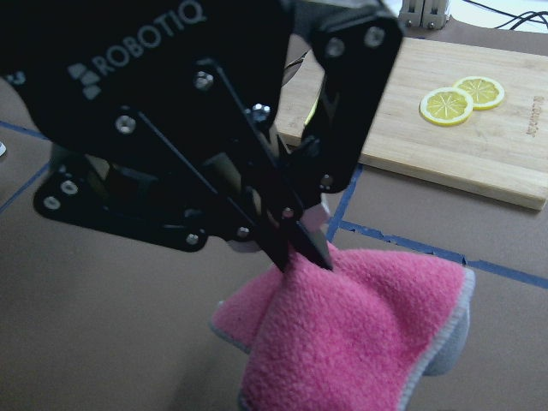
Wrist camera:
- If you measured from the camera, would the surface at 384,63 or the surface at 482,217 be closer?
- the surface at 384,63
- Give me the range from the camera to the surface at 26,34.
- 11.7cm
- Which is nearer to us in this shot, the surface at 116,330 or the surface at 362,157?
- the surface at 116,330
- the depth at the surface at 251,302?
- 23.3cm
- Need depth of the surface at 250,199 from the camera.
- 18.3cm
